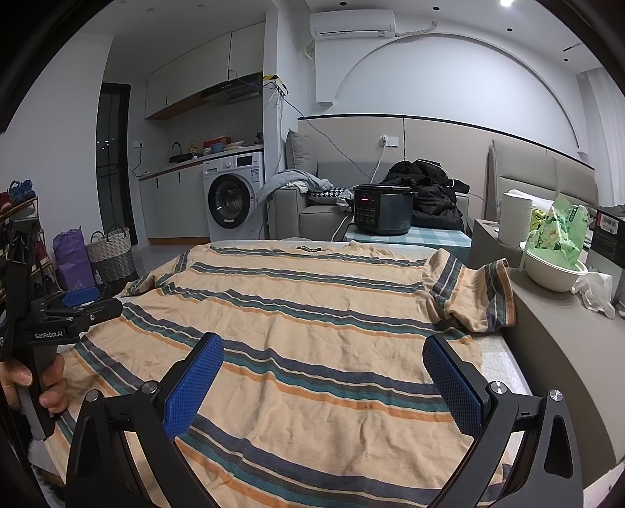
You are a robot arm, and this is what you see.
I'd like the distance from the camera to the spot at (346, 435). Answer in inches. 6.3 in
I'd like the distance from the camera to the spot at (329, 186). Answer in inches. 72.7 in
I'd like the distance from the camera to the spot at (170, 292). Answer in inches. 14.7 in
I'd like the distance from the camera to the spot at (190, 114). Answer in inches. 87.7 in
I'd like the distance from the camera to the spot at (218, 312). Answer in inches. 13.0 in
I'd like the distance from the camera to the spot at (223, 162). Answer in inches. 73.9 in
